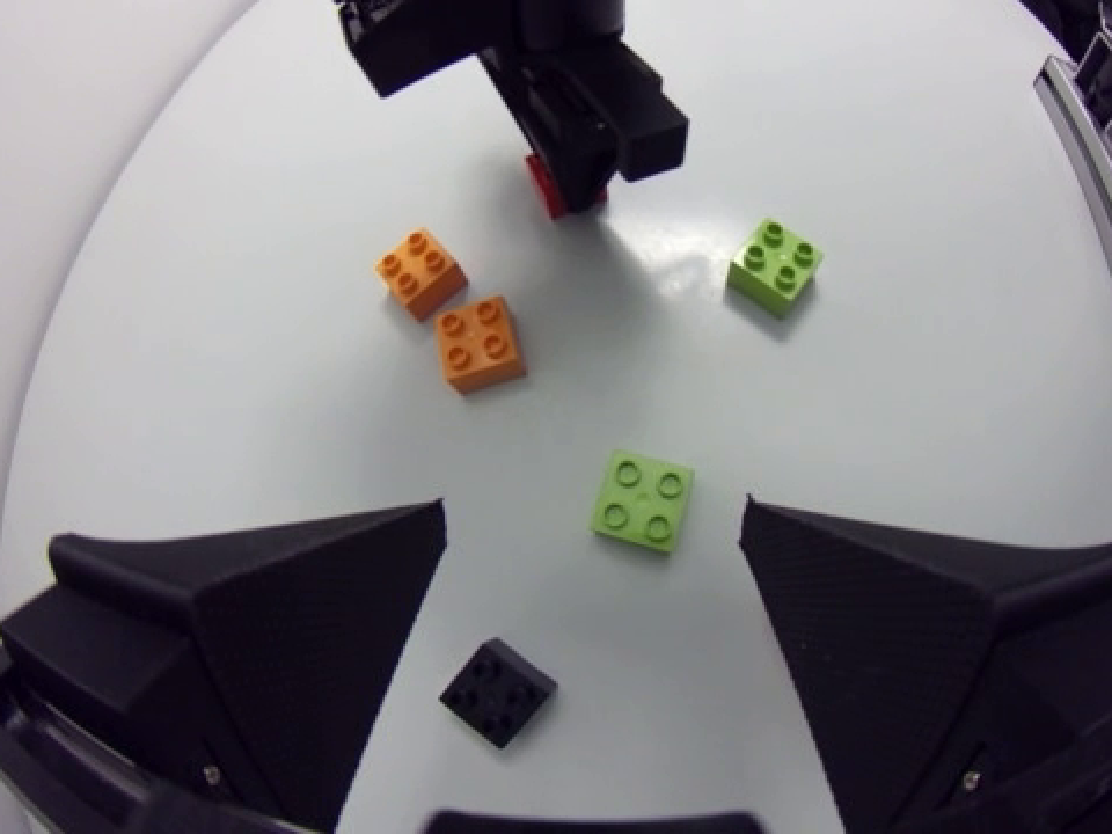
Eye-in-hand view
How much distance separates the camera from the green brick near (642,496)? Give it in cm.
Depth: 18.4 centimeters.

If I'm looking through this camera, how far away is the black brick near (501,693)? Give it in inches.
Maybe 6.5 inches.

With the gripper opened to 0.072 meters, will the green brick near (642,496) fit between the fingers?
yes

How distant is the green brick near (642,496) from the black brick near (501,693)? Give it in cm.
Looks like 9.1 centimeters.

